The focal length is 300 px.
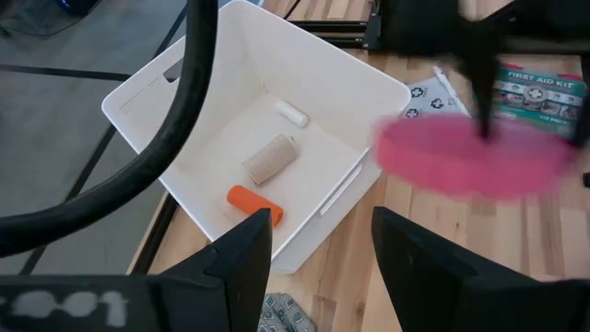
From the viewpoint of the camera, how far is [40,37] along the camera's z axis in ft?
9.112

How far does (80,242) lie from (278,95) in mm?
1631

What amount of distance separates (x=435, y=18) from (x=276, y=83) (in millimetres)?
476

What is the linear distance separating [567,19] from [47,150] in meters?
2.655

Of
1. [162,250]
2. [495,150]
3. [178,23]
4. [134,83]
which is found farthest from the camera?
[178,23]

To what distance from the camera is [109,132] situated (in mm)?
2013

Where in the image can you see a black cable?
[175, 138]

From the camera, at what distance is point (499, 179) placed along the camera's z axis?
0.169 m

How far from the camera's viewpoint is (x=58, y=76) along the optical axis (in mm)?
2433

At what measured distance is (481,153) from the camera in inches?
6.96

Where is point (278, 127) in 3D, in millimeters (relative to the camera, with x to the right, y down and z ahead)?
(-40, -88, 645)

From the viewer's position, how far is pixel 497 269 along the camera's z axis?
0.202 feet

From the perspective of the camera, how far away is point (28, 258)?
166.3cm

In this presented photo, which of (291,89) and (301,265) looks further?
(291,89)

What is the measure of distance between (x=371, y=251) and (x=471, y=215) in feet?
0.577

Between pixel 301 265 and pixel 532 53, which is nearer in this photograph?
pixel 301 265

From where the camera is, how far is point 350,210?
1.759 feet

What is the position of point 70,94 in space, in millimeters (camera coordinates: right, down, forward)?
(-1756, -572, 2285)
